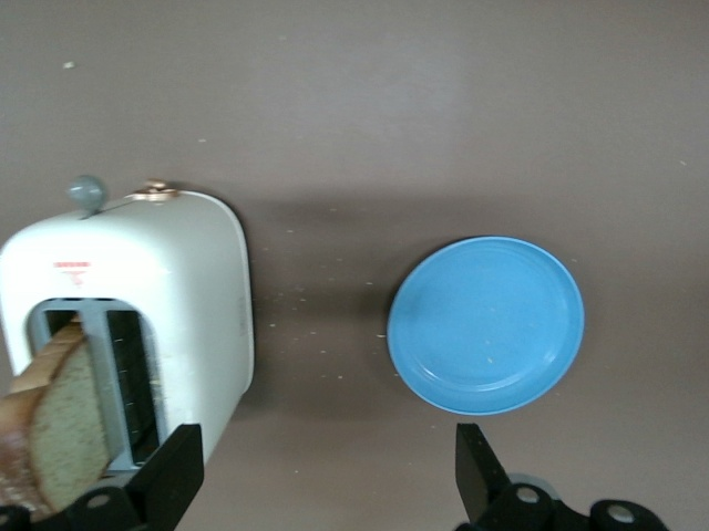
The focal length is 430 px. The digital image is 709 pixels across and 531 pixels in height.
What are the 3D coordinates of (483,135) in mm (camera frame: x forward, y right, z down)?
(403, 118, -127)

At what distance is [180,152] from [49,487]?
28.9 cm

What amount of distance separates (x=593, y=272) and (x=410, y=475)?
1.027 feet

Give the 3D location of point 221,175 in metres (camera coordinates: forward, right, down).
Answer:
(0.417, -0.133, -0.092)

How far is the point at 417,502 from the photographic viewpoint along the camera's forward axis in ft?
1.732

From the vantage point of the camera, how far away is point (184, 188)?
0.420m

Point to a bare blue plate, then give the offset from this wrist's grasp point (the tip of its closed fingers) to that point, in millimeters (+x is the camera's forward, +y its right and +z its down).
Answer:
[486,328], offset (289, 146, -1)

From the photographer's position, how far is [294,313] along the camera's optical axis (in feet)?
1.498

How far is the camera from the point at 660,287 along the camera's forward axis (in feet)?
1.460

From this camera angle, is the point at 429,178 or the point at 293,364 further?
the point at 293,364

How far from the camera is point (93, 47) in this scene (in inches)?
15.15

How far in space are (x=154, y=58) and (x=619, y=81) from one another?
425 mm

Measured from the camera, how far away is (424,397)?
0.454m

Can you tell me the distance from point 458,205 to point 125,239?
0.292 metres

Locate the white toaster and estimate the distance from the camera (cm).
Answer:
(166,288), 28.1 cm

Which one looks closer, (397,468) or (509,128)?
(509,128)

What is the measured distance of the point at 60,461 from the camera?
26.4 cm

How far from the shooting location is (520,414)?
49.0 centimetres

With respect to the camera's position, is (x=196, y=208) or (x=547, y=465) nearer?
(x=196, y=208)
